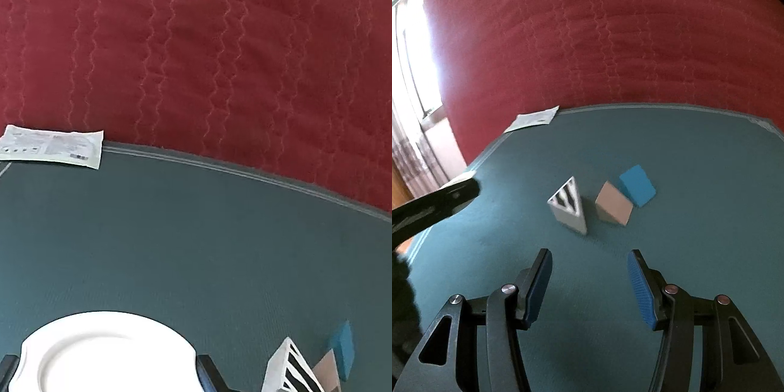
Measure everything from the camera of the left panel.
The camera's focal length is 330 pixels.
Operator: I'd like the distance from the camera to the spot at pixel (186, 268). Give it in mm.
Robot: approximately 270 millimetres
Operator: I'd like the distance from the camera to the round white ceramic plate at (108, 380). Give it in mm.
Robot: approximately 90 millimetres
Operator: I'd like the distance from the camera to the teal mat-covered table at (108, 240). Give it in mm.
Robot: approximately 275 millimetres
Operator: I'd like the distance from the camera to the blue rectangular block at (342, 348). Give it in mm.
Robot: approximately 212 millimetres
